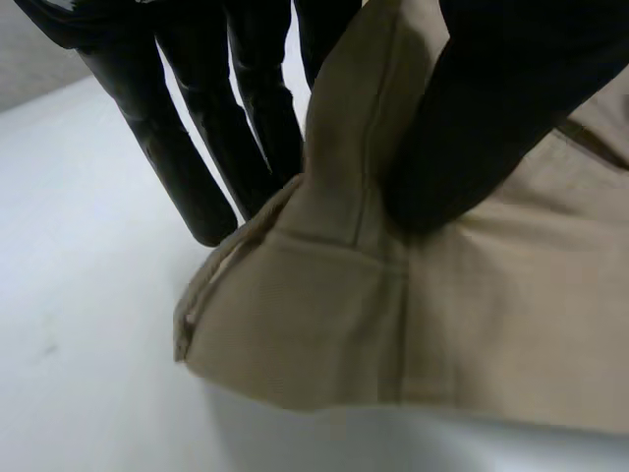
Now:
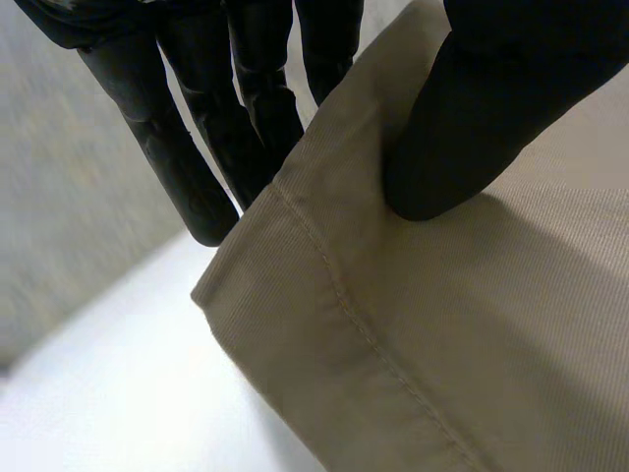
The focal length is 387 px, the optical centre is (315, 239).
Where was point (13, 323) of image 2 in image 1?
out of view
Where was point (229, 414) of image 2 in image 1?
[7, 223]
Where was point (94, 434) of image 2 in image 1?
out of view
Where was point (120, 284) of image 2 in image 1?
out of view
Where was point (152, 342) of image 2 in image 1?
out of view
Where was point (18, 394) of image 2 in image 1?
out of view
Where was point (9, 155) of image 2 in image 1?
out of view
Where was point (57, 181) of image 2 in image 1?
out of view
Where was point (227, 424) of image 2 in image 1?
[3, 228]
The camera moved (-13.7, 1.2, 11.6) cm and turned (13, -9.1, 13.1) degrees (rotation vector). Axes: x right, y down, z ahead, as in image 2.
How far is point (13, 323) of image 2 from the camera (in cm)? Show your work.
Match in image 1: out of view, so can't triangulate
Depth ≈ 52.1 cm
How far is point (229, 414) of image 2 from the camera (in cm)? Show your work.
Match in image 1: (7, 223)
Lens distortion: small
Without the rotation = (7, 223) rotated by (-13, 9.1, -13.1) degrees = (102, 368)
Shift in x = 102 − 229 = -127 px
Pixels from centre = 102 − 315 = -213 px
Depth = (focal length × move right − pixels from centre × move ahead) ÷ shift = (387 × (-13.7) − (-213) × 11.6) ÷ (-127) = (-5301.9 − (-2470.8)) ÷ (-127) = -2831.1 ÷ (-127) = 22.3 cm
